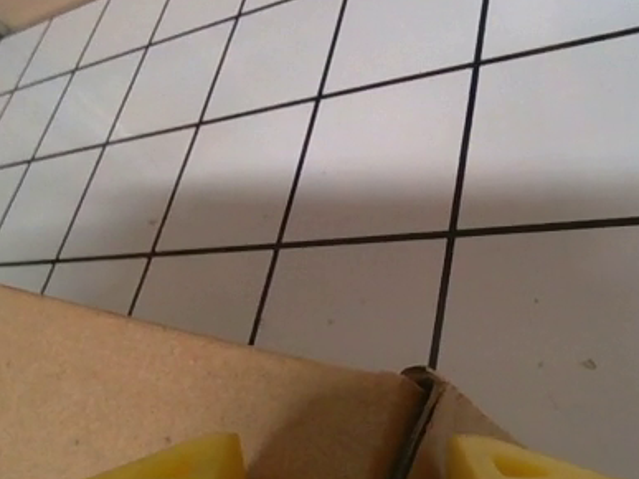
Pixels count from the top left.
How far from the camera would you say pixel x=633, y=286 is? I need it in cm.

Estimated at 23.9 cm.

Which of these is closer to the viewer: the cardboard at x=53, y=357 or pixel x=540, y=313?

Going with the cardboard at x=53, y=357.

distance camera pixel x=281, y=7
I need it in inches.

18.2 in, roughly.

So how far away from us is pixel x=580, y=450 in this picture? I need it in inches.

The camera is 8.8 in from pixel x=580, y=450.

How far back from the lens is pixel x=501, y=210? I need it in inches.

I'd estimate 11.2 in.

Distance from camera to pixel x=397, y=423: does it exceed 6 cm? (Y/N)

Y

